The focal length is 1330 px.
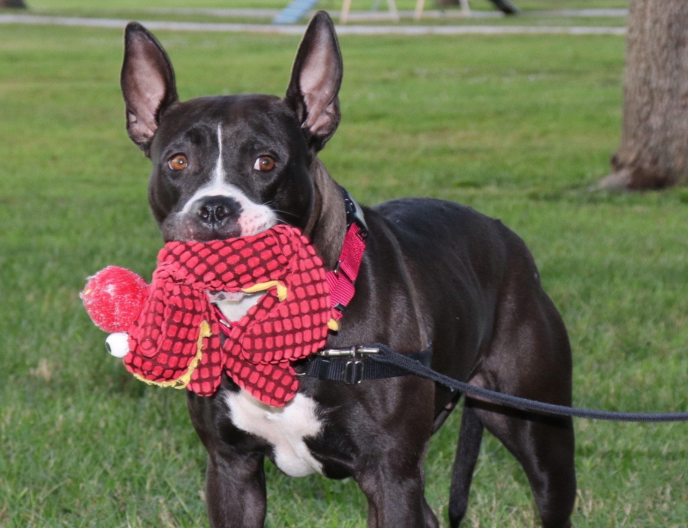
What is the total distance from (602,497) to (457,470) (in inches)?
33.9

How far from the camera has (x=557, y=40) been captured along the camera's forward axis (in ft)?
90.0

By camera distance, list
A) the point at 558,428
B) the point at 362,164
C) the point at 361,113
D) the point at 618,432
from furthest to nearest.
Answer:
the point at 361,113, the point at 362,164, the point at 618,432, the point at 558,428

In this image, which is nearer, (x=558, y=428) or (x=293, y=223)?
(x=293, y=223)

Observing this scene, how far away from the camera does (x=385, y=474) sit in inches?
128

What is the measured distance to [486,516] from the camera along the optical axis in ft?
14.8

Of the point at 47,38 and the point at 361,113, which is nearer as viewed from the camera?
the point at 361,113

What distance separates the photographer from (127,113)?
361 cm

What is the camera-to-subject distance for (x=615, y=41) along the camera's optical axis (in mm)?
26893

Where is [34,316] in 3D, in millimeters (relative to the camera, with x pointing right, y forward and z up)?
(-1612, 6986, -275)

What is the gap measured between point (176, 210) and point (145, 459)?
1.98 metres

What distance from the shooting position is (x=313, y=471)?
3415 mm

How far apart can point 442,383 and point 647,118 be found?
8061mm

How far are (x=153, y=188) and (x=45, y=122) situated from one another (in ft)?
43.1

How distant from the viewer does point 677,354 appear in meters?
6.31

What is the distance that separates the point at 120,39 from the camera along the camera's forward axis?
2850 centimetres

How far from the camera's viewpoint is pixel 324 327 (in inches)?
118

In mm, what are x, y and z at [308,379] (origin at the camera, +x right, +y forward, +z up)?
(-84, 3147, -272)

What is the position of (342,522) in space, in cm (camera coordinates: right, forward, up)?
(0, 430, -84)

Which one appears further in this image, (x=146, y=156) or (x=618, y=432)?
(x=618, y=432)

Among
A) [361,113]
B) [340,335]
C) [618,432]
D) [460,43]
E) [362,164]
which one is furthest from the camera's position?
[460,43]

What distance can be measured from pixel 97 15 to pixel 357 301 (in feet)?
109

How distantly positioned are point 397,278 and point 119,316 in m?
0.76
